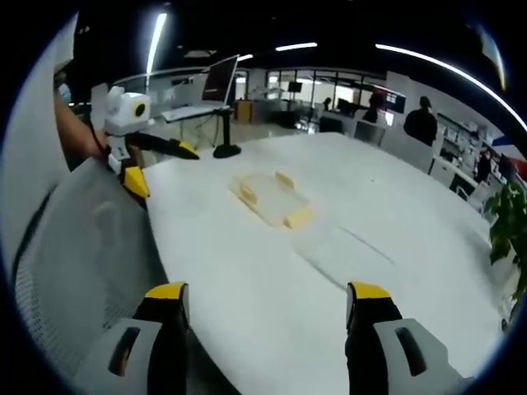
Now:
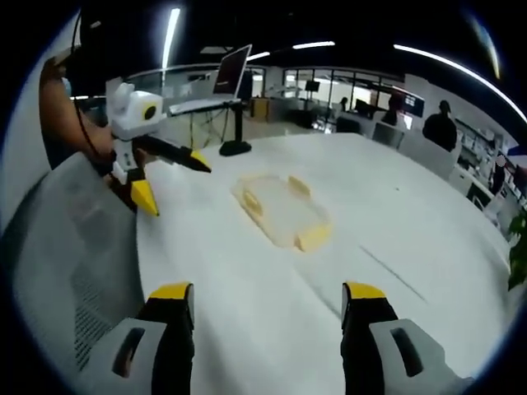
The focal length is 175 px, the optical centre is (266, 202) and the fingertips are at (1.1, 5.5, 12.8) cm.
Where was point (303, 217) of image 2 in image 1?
[290, 204]
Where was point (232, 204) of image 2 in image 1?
[229, 197]
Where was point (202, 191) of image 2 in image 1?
[200, 187]
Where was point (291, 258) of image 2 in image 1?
[283, 236]
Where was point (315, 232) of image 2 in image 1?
[301, 215]
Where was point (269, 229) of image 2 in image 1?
[263, 213]
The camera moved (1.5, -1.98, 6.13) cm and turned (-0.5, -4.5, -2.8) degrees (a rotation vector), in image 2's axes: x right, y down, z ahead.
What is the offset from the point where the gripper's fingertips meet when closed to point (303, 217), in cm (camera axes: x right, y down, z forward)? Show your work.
Same point in image 1: (290, 204)
Lens distortion: too large to triangulate
Estimated depth ≈ 27.9 cm
Right of the camera = (x − centre x) × depth / focal length = (303 − 266) × 27.9 / 175 = 5.9 cm
Down from the camera = (y − centre y) × depth / focal length = (217 − 202) × 27.9 / 175 = 2.4 cm
From the fingertips = (right, down, depth) − fingertips = (5.9, 2.4, 27.9) − (1.1, 5.5, 12.8) = (4.8, -3.1, 15.1) cm
Is that point where the fingertips would close? no
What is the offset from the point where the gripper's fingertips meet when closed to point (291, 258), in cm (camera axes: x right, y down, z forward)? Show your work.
Same point in image 1: (283, 236)
Lens distortion: too large to triangulate
Estimated depth ≈ 21.2 cm
Right of the camera ≈ 3.1 cm
Down from the camera ≈ 7.1 cm
From the fingertips = (right, down, depth) − fingertips = (3.1, 7.1, 21.2) − (1.1, 5.5, 12.8) = (2.0, 1.6, 8.4) cm
Is that point where the fingertips would close? no
